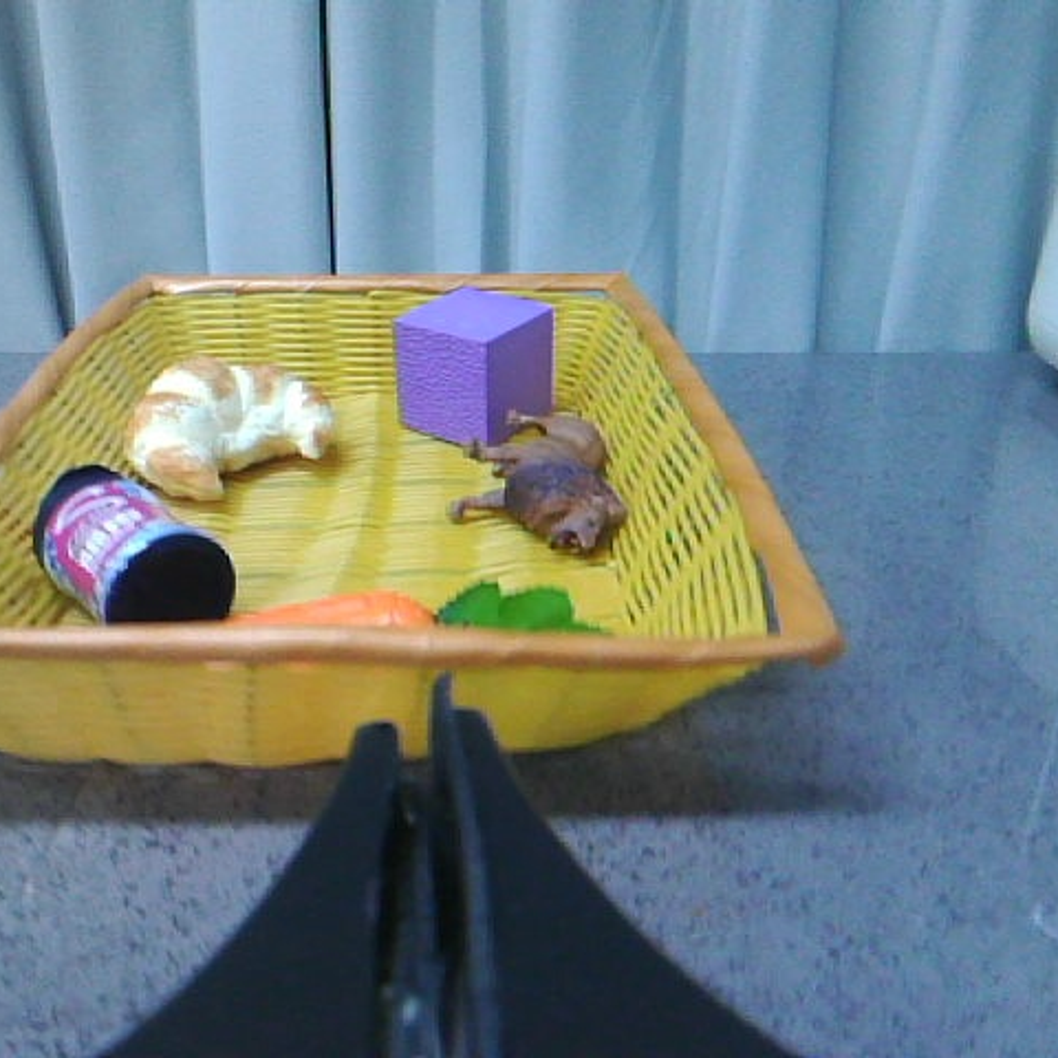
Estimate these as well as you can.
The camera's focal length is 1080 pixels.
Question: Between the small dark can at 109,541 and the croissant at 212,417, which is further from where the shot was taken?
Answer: The croissant is the more distant one.

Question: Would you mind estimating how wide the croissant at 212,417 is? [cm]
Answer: Approximately 6 cm.

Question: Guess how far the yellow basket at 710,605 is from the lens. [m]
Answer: Roughly 0.34 m from the viewpoint.

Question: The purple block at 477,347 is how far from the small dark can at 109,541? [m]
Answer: Estimated: 0.22 m.

